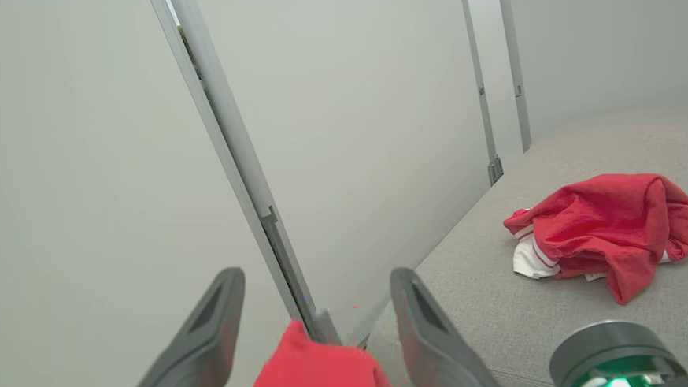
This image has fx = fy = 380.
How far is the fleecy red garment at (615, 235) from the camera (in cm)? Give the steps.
True span ≈ 13.3 cm
Edge pixels: (576, 183), (649, 280)
Span in pixels = sqrt((649 - 576)^2 + (280 - 183)^2) = 121 px
Distance = focal length * true span / span in pixels = 380 * 13.3 / 121 = 41.8 cm
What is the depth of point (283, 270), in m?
0.789
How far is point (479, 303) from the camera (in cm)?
49.8
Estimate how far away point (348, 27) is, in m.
0.887
